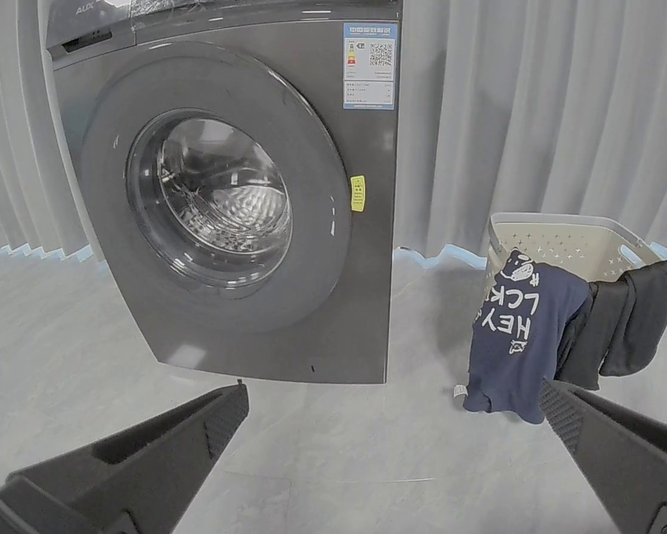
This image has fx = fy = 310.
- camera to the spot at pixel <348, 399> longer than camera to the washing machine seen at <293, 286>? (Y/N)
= Y
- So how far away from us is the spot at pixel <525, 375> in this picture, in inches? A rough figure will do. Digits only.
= 20
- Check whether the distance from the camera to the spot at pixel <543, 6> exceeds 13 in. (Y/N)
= Y
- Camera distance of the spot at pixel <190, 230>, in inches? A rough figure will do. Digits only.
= 25
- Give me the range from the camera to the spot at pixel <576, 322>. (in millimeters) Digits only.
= 472
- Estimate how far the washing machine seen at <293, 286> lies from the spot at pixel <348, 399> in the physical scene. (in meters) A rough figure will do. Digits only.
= 0.35
